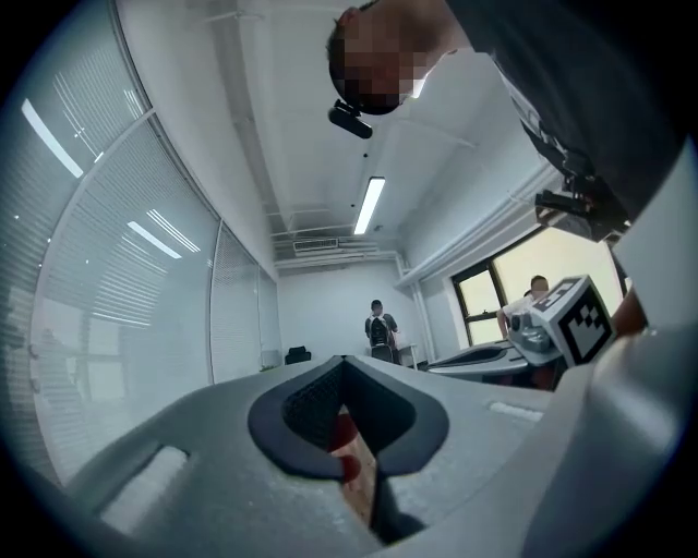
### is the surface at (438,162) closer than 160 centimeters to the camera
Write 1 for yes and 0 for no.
0

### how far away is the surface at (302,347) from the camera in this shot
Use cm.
314.2 centimeters or so.

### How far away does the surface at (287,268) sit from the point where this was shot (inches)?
Depth: 148.9 inches.

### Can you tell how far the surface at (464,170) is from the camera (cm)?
The camera is 194.1 centimeters from the surface at (464,170).

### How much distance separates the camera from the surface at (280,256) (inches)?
Maybe 143.5 inches.

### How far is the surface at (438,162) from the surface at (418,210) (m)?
I'd say 1.168 meters.

